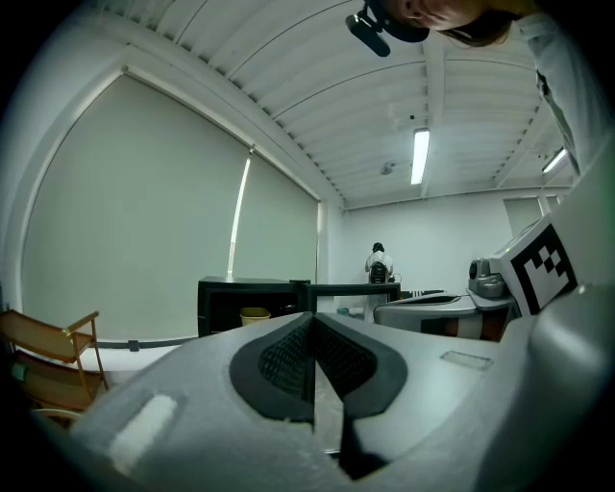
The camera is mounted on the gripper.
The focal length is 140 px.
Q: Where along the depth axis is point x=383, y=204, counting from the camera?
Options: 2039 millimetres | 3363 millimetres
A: 3363 millimetres
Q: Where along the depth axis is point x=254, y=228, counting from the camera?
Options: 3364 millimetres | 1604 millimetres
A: 1604 millimetres
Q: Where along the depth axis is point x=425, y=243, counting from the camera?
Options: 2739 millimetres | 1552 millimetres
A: 2739 millimetres
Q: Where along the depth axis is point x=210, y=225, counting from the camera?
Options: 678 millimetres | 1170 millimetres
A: 1170 millimetres
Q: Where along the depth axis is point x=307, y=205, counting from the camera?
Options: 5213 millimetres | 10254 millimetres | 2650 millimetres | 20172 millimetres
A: 2650 millimetres
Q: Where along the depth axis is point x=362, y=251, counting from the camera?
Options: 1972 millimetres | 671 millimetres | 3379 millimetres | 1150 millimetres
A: 3379 millimetres
